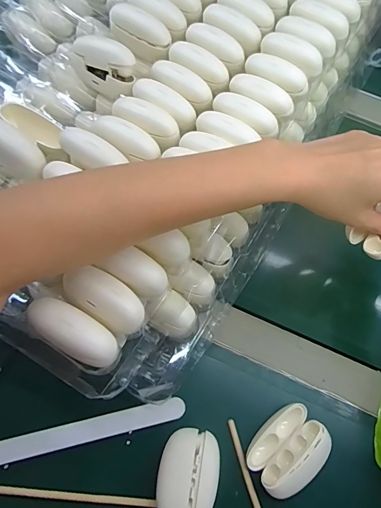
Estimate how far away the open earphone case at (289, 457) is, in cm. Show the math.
Opposite edges: (322, 424), (261, 485)
True size ~ 7.5 cm
Apparent size = sqrt((322 - 261)**2 + (485 - 424)**2) = 86 px
Focal length ~ 370 px
Distance = focal length * true size / apparent size = 370 * 7.5 / 86 = 32.3 cm
